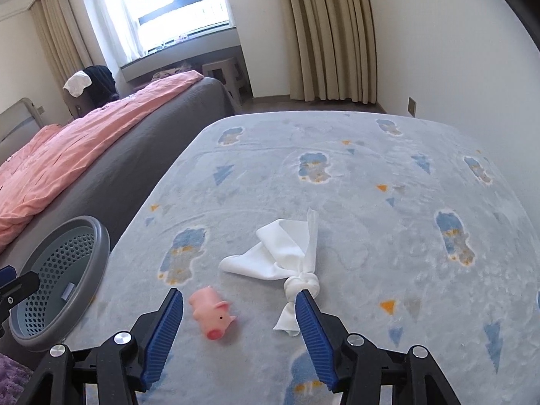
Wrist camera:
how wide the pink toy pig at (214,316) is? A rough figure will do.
About 3 cm across.
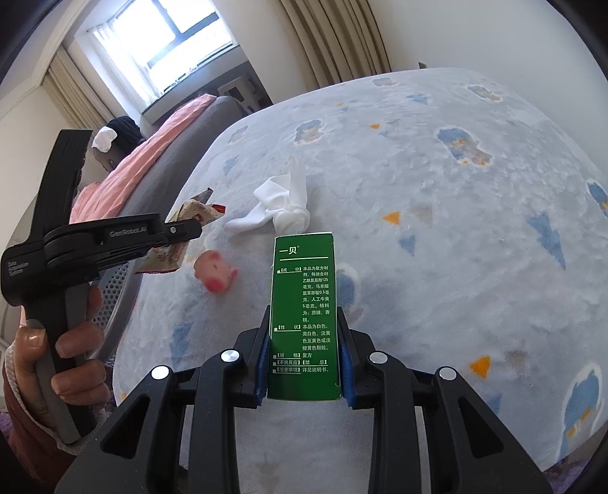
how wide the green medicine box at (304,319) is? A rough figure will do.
About 3 cm across.
